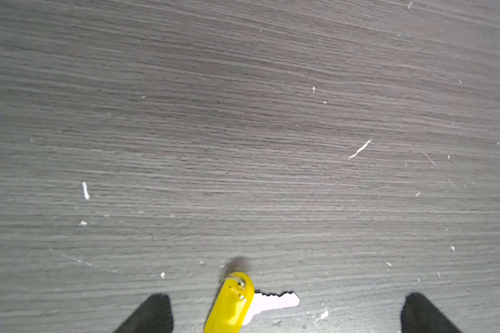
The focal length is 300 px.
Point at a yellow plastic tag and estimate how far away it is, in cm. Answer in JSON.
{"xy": [224, 323], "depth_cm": 18.5}
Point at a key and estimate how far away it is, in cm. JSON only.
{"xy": [265, 303], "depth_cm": 20.4}
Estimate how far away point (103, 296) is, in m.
0.18
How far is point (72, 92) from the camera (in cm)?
18.1
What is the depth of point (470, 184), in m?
0.26
